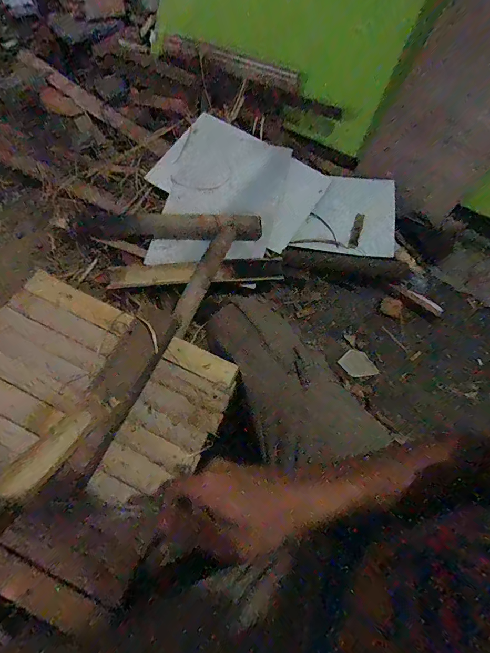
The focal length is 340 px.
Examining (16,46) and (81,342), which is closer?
(81,342)

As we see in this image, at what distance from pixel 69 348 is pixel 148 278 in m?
0.452

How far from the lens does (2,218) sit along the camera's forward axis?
1.037 m

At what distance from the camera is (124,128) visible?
1.236 meters

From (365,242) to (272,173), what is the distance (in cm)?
35.0

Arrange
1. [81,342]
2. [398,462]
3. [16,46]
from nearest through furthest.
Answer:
1. [398,462]
2. [81,342]
3. [16,46]

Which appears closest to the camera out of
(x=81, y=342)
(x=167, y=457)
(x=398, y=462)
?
(x=398, y=462)

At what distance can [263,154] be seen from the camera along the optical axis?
1.029 m

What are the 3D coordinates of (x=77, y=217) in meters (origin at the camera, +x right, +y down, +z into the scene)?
(-0.532, -0.346, 1.063)

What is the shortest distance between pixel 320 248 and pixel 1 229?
97.7 cm

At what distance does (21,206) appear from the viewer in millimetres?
1090

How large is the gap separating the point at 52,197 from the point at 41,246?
185mm

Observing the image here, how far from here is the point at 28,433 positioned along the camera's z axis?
0.460 m

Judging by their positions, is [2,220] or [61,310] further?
[2,220]

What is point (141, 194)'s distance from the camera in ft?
3.529

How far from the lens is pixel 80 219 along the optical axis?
1062 mm

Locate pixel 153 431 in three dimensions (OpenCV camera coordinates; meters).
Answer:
(-0.127, 0.146, 0.466)

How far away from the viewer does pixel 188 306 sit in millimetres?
911

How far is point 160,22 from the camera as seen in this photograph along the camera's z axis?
1.223 metres

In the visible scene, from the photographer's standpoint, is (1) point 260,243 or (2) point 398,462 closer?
(2) point 398,462

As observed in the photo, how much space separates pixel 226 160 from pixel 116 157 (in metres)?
0.404

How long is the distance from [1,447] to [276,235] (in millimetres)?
833

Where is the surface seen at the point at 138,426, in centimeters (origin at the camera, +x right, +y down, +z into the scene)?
(-14.8, 13.9, 46.7)
